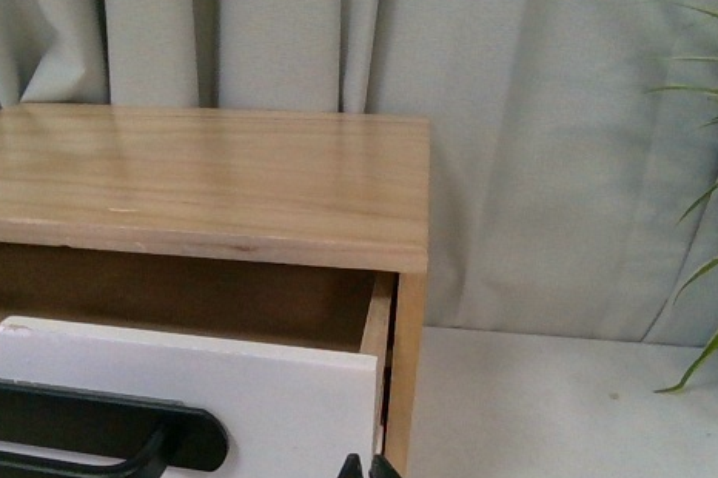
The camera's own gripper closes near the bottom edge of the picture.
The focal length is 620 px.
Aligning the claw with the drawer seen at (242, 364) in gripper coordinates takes 2.7 centimeters left and 4.4 centimeters down.
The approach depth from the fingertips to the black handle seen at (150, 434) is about 9.6 centimeters.
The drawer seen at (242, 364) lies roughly 11.0 centimeters from the fingertips.
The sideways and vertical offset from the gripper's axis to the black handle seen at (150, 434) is 6.2 centimeters left and 7.3 centimeters down.
